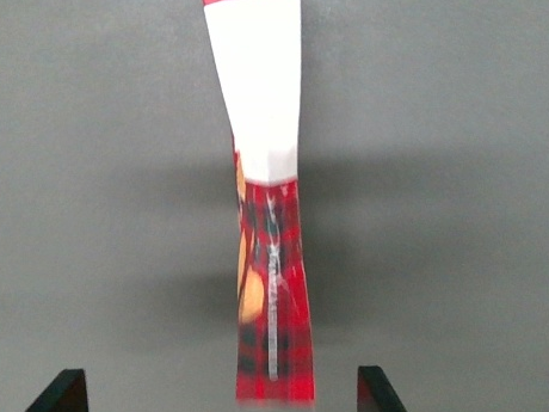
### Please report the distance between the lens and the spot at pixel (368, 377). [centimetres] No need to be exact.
14 cm

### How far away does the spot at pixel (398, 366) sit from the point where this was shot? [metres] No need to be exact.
0.34 m

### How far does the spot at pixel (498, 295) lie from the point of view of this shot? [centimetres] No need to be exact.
32 cm

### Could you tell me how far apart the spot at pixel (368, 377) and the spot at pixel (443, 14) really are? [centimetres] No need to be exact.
23 cm

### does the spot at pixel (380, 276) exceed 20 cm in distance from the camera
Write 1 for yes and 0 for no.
1

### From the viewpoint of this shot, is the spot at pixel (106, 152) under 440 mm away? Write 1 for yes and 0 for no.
1

